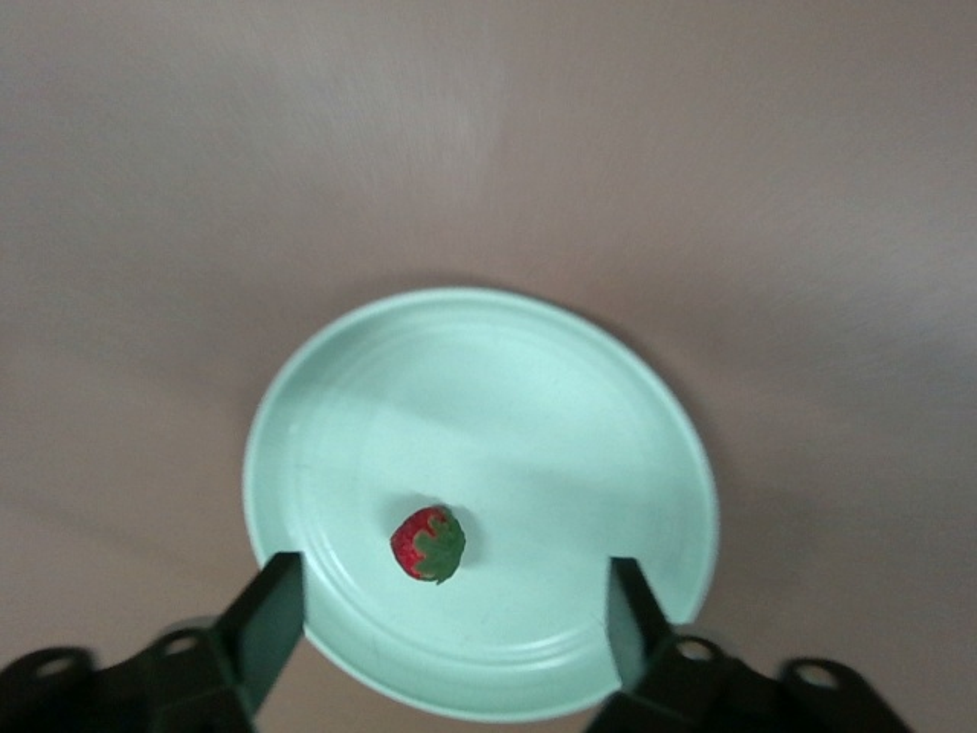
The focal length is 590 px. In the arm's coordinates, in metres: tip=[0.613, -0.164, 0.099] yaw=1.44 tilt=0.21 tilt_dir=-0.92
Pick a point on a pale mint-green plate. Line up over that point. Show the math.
Pale mint-green plate: at (483, 403)
Spot straight below the gripper: (503, 462)
Gap right in the image ≈ -0.007 m
Gap up in the image ≈ 0.026 m
Image right, in the arm's axes = (cos(yaw), sin(yaw)) = (cos(1.44), sin(1.44)) = (0.130, 0.991)
Image up, in the arm's axes = (-sin(yaw), cos(yaw)) = (-0.991, 0.130)
Move = gap right × image right + gap up × image up = -0.007 × (0.130, 0.991) + 0.026 × (-0.991, 0.130) = (-0.027, -0.004) m
Target = tip + move = (0.613, -0.164) + (-0.027, -0.004) = (0.586, -0.168) m
Distance to move = √((-0.027)² + (-0.004)²) = 0.027 m
Lined up before the move (within 0.02 m)? 0.027 ≥ 0.02, so no
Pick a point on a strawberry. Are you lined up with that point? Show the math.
Strawberry: at (429, 541)
Spot straight below the gripper: (503, 462)
Gap right in the image ≈ -0.028 m
Gap up in the image ≈ -0.027 m
Image right, in the arm's axes = (cos(yaw), sin(yaw)) = (cos(1.44), sin(1.44)) = (0.130, 0.991)
Image up, in the arm's axes = (-sin(yaw), cos(yaw)) = (-0.991, 0.130)
Move = gap right × image right + gap up × image up = -0.028 × (0.130, 0.991) + (-0.027) × (-0.991, 0.130) = (0.023, -0.031) m
Target = tip + move = (0.613, -0.164) + (0.023, -0.031) = (0.636, -0.195) m
Distance to move = √(0.023² + (-0.031)²) = 0.039 m
Lined up (within 0.02 m)? 0.039 ≥ 0.02, so no
